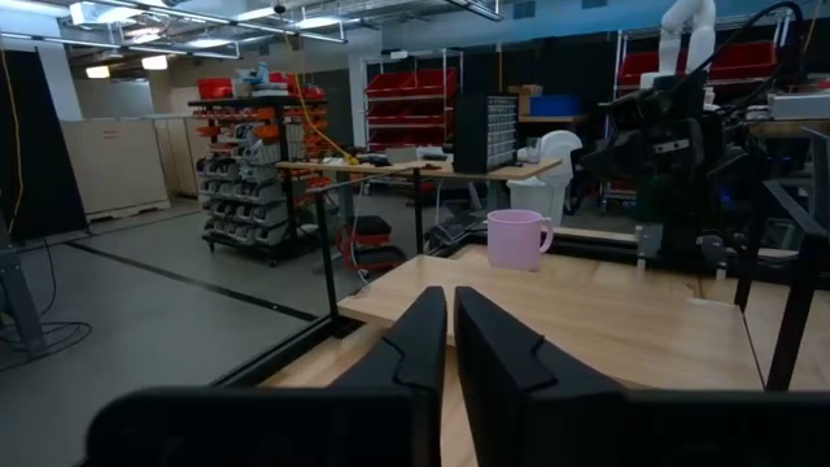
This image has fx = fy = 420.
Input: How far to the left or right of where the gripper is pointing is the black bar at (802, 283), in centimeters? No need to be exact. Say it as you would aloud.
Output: Twenty-four centimetres to the right
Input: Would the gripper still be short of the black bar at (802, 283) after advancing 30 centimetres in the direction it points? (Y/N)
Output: N
